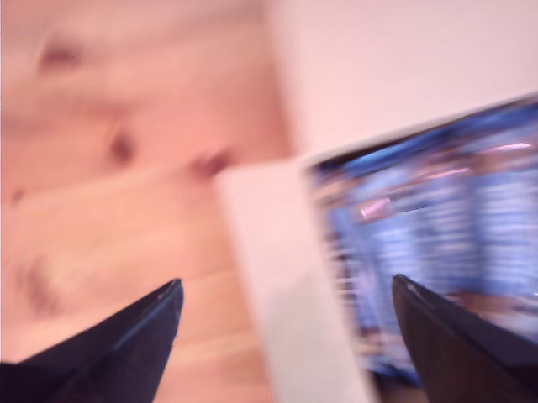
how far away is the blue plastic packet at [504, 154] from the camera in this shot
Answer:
9.9in
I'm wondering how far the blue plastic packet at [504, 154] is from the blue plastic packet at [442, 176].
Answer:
1.9in
